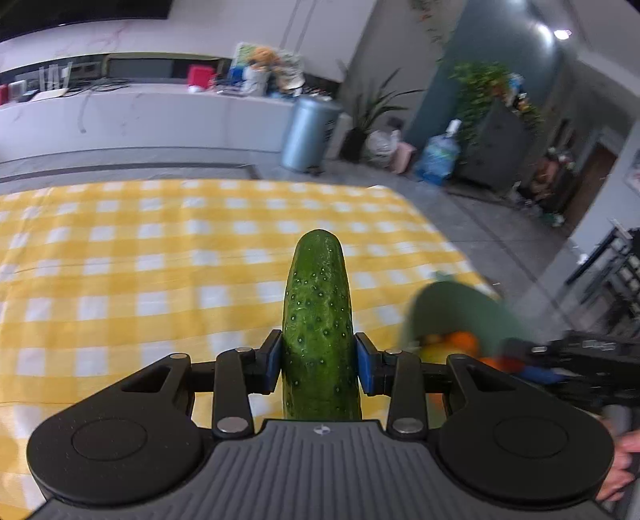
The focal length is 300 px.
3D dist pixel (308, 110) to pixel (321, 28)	26 inches
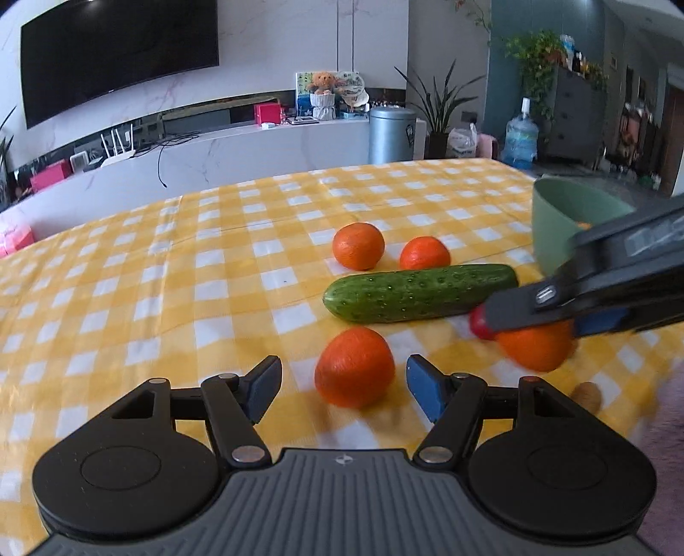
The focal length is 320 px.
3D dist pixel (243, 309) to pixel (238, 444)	8 inches
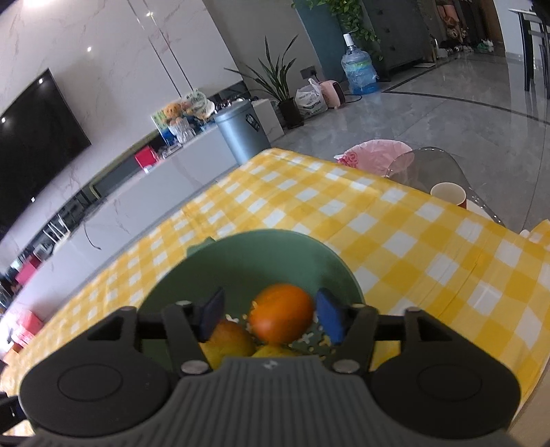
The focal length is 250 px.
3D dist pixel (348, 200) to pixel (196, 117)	64 inches
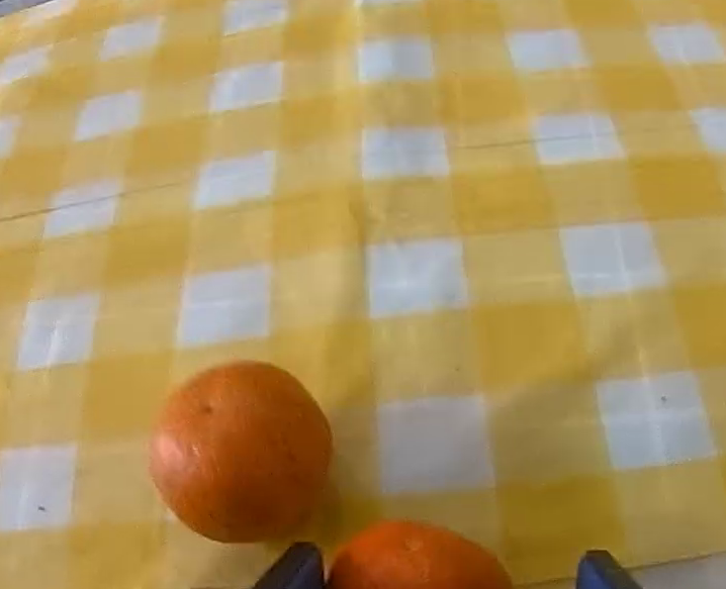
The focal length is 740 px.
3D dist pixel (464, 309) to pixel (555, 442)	2 inches
